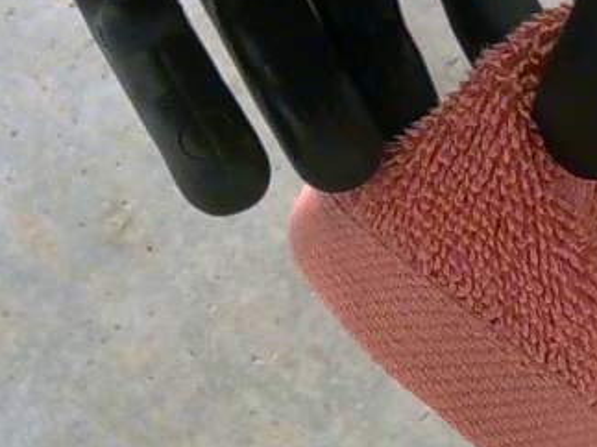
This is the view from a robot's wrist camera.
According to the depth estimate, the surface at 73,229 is sixty-two centimetres from the camera.
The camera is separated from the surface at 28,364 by sixty-one centimetres.
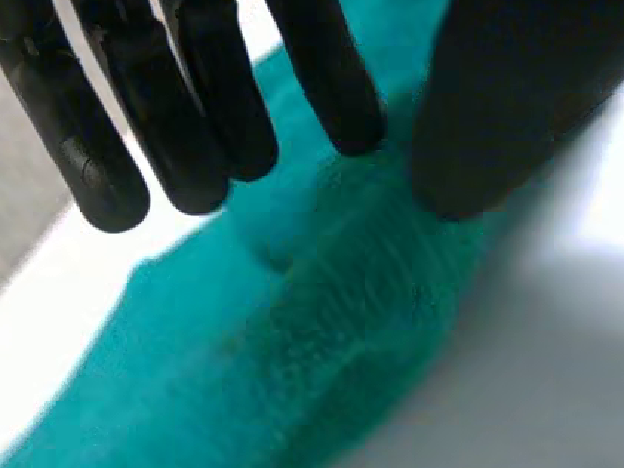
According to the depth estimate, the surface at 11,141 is sixty-five centimetres from the camera.
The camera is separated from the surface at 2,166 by sixty-five centimetres.
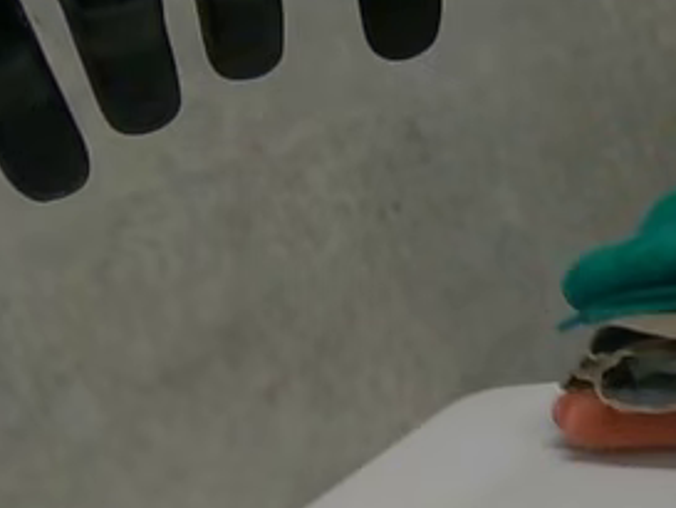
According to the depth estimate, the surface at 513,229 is one hundred thirteen centimetres from the camera.
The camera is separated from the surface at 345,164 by ninety-six centimetres.
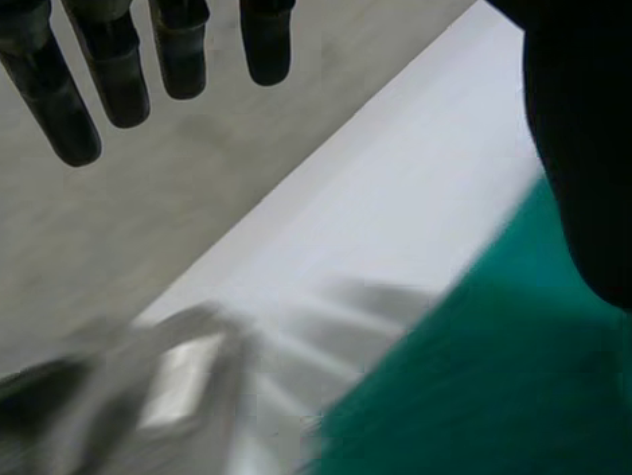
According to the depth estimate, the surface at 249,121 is sixty-one centimetres from the camera.
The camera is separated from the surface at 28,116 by fifty-one centimetres.
